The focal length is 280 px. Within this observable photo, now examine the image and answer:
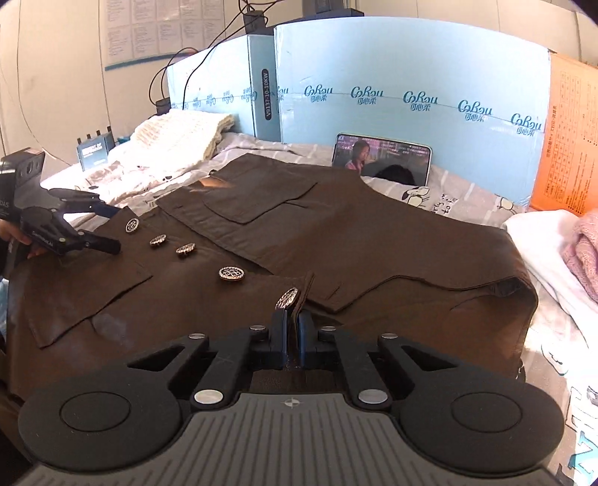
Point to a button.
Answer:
[287,298]

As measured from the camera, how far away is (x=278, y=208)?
314mm

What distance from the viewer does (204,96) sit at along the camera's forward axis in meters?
0.645

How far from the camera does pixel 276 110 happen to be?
1.879ft

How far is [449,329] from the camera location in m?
0.162

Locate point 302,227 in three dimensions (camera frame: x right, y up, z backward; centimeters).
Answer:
(1.2, 2.1, -26.5)

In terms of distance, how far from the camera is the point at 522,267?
167 mm

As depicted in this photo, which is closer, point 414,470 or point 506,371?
point 414,470

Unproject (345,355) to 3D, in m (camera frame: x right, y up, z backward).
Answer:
(0.016, -0.030, -0.074)

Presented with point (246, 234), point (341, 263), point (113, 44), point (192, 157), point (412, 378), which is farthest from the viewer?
point (113, 44)

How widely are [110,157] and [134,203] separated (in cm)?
54.3

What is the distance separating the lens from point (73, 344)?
0.465ft

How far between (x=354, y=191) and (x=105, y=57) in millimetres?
2264

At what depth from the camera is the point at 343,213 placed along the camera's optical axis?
286 mm

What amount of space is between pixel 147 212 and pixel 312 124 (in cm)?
31.6

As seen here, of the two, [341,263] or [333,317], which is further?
[341,263]

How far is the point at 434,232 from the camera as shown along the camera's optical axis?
9.52 inches

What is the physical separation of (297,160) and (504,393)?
1.506 ft
